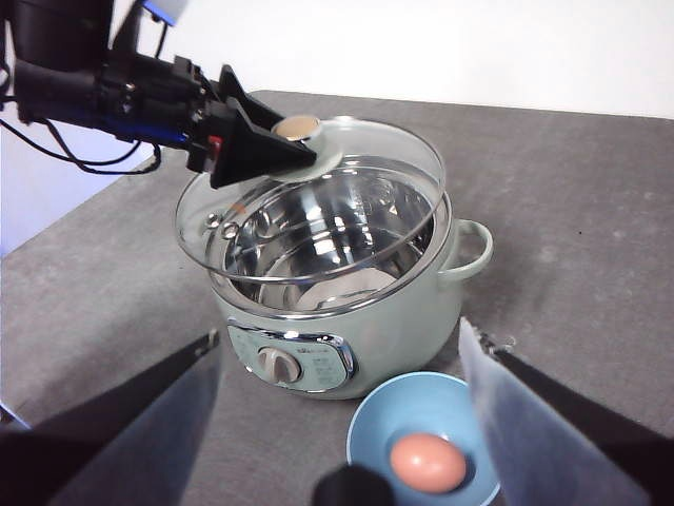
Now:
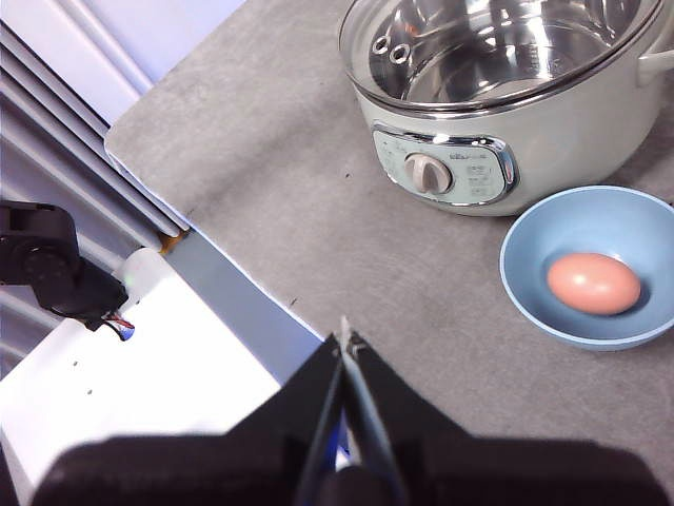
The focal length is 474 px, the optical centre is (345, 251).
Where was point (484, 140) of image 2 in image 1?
[326, 337]
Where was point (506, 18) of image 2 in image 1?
[340, 224]
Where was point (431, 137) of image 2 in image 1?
[281, 334]
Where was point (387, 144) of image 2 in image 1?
[240, 338]
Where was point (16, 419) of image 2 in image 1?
out of view
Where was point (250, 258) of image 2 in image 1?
hidden
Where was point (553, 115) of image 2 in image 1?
[379, 316]
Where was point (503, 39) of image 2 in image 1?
[340, 241]
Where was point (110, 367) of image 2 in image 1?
out of view
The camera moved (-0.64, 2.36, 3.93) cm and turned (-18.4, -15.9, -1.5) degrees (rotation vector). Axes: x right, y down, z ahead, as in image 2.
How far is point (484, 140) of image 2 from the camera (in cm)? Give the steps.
Same point in image 1: (326, 337)
Lens distortion: small
With the camera's turn undone = (326, 337) rotated by (18.4, 15.9, 1.5) degrees = (460, 184)
Shift in y = 184 - 140 = 44 px
Pixels from centre = 184 - 251 = -67 px
Depth = (focal length * move down - pixels from centre * move ahead) / shift = (474 * 2.36 - (-67) * 3.93) / 44 = (1118.64 - (-263.31)) / 44 = 1381.95 / 44 = 31.4 cm
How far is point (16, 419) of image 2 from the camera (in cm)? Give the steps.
Same point in image 1: out of view, so can't triangulate
Depth ≈ 51.2 cm
